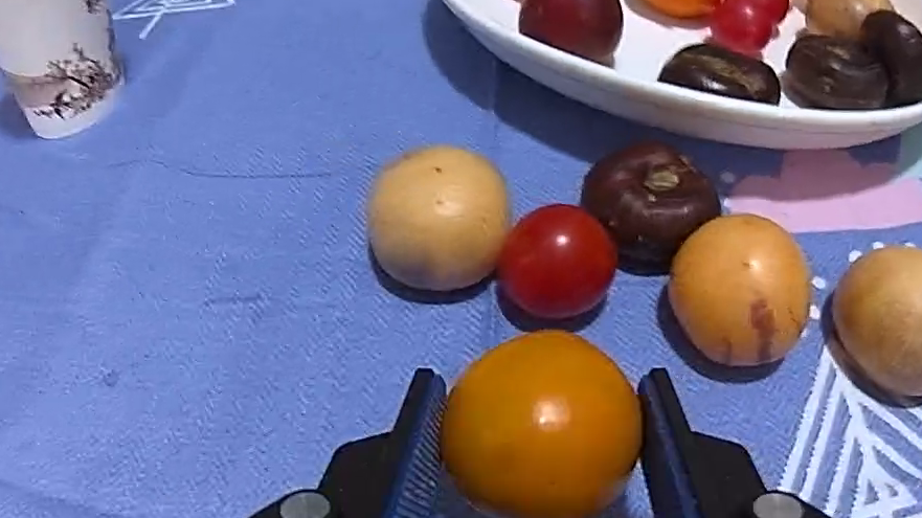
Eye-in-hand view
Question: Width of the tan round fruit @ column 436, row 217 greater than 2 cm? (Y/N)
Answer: Y

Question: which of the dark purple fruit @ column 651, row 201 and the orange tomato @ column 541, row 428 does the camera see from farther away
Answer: the dark purple fruit

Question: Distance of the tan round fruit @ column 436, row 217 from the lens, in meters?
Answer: 0.166 m

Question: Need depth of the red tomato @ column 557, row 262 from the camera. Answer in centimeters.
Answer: 16.1 cm

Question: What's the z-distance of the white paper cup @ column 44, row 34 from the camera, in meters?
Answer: 0.192 m

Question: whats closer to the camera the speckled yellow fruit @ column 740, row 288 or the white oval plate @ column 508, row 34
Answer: the speckled yellow fruit

